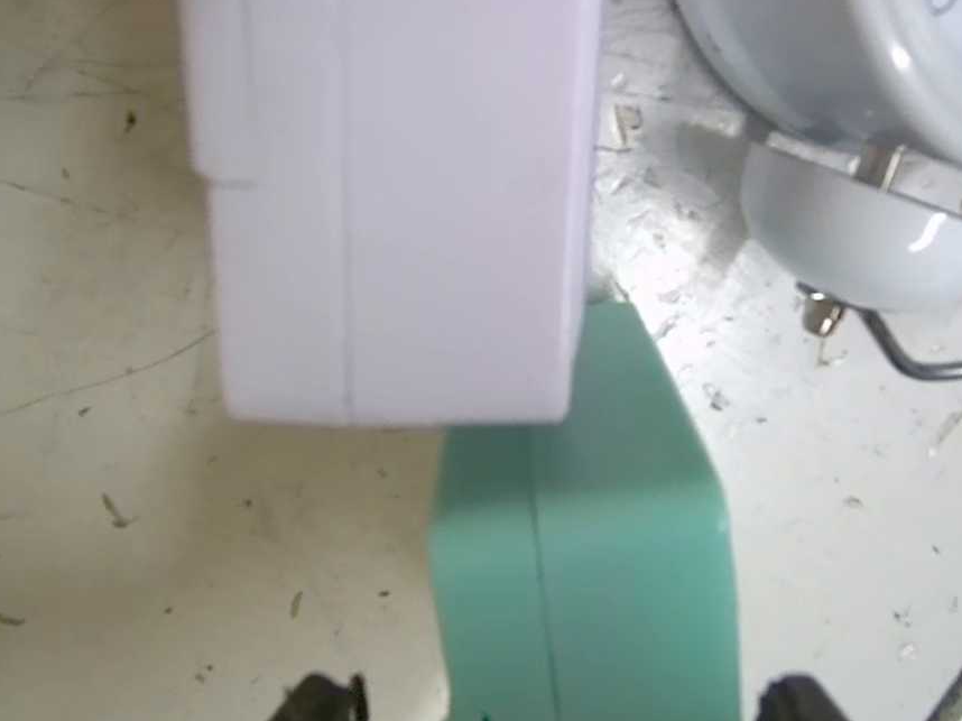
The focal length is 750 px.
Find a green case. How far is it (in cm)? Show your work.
Position in the image: (581, 564)
Endpoints: (443, 644), (735, 625)
Apparent size = sqrt((735 - 443)**2 + (644 - 625)**2) = 293 px
Physical size ~ 2.9 cm
Distance = focal length * physical size / apparent size = 750 * 2.9 / 293 = 7.4 cm
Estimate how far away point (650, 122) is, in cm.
12.1
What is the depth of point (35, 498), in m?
0.119
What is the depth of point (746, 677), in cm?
15.6
